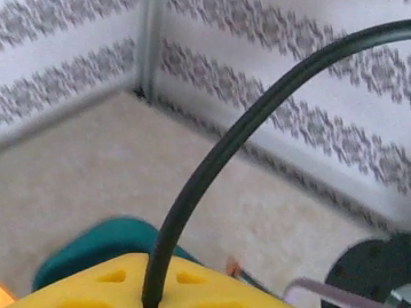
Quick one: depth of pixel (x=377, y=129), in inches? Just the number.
27.2

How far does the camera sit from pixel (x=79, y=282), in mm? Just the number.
78

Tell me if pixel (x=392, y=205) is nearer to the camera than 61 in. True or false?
True

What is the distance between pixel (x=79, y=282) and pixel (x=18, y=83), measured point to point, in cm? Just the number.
67.9

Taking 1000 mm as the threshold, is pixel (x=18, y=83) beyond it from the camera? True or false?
False

